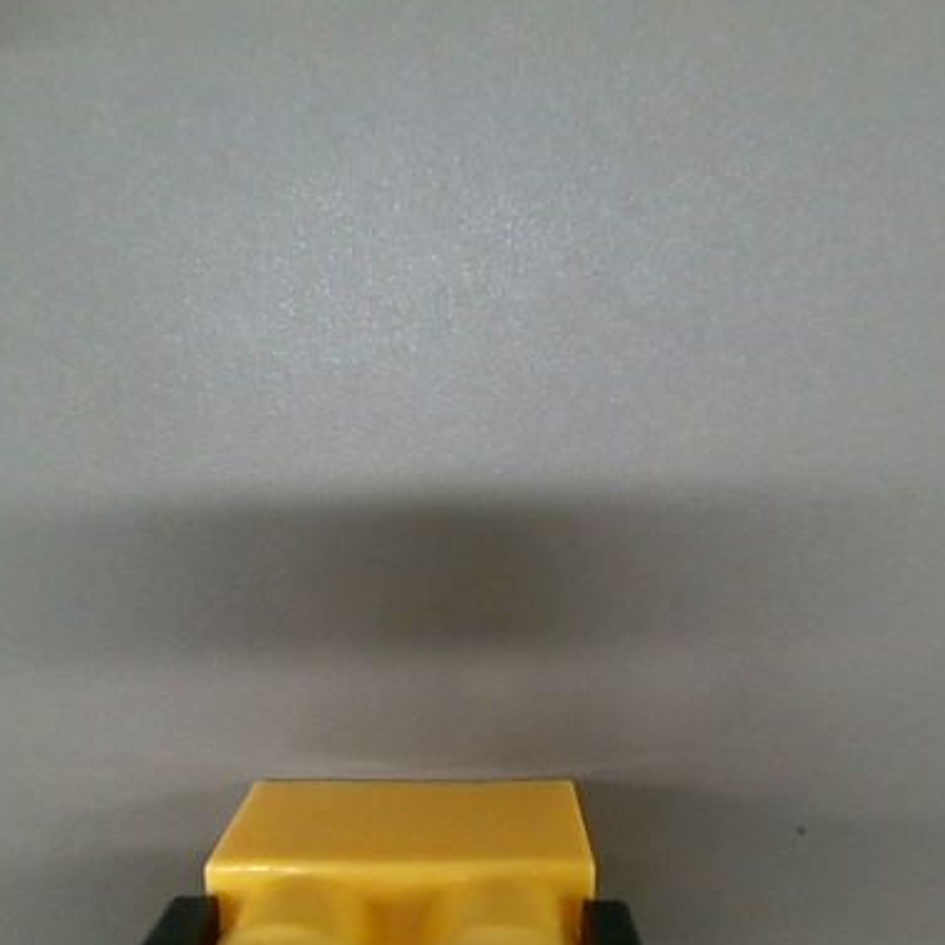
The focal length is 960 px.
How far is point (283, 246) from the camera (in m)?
0.172
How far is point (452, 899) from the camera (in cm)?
15.2
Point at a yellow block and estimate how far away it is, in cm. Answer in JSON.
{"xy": [388, 906], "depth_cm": 15.5}
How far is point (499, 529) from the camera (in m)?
0.181
